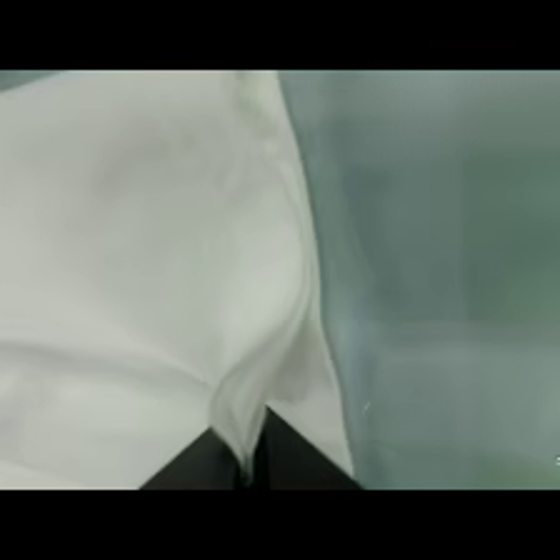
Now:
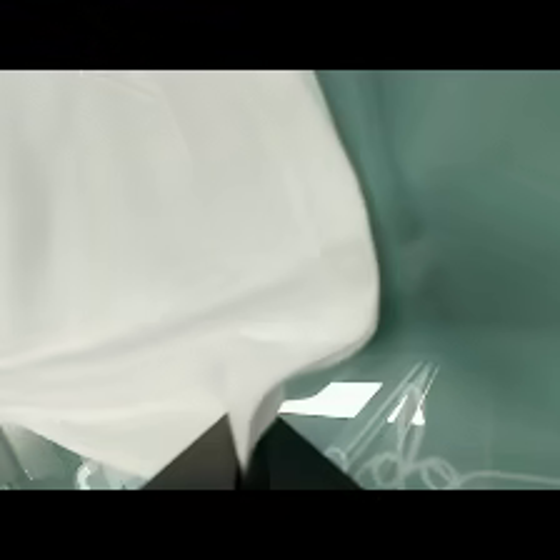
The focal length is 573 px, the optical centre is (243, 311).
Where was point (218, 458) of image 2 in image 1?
on the gripper
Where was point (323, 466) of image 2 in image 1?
on the gripper
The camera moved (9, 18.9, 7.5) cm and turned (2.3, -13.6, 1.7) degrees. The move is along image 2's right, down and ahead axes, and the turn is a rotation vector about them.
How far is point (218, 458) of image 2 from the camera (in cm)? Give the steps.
In image 1: it moves with the camera, so can't triangulate
Estimated depth ~ 14.8 cm
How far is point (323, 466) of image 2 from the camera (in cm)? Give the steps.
In image 1: it moves with the camera, so can't triangulate
Estimated depth ~ 14.4 cm
